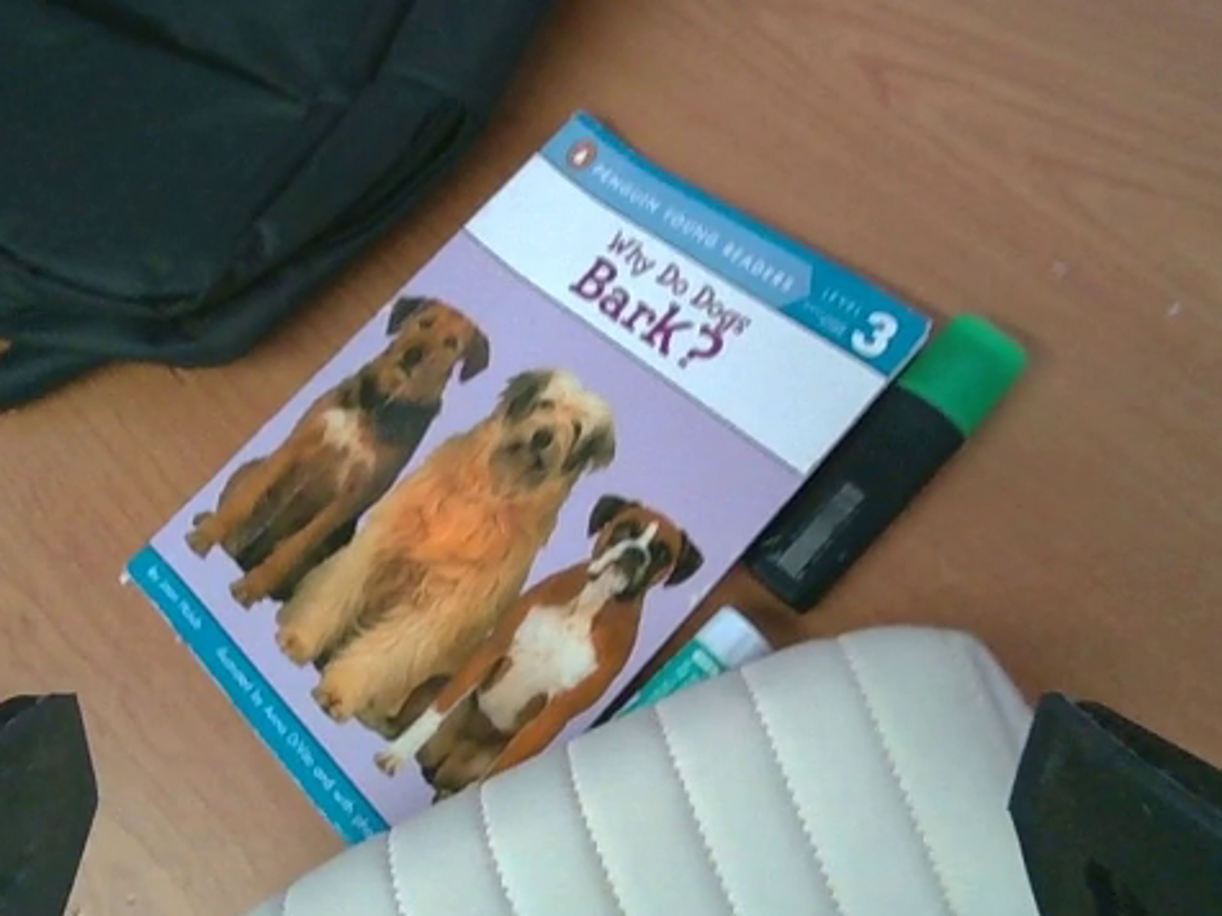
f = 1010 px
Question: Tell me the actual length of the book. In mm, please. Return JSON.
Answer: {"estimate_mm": 227}

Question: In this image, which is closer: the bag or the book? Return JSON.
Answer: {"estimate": "book"}

